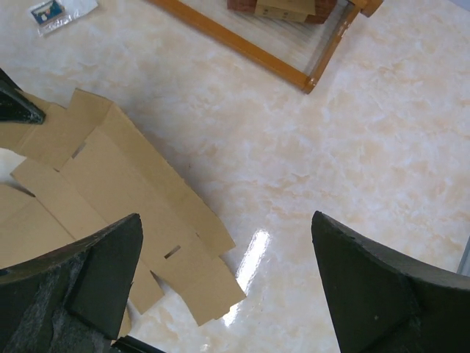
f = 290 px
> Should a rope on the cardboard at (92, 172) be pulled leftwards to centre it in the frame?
no
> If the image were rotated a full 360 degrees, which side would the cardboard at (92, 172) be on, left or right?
left
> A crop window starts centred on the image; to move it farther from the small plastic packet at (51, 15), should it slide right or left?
right
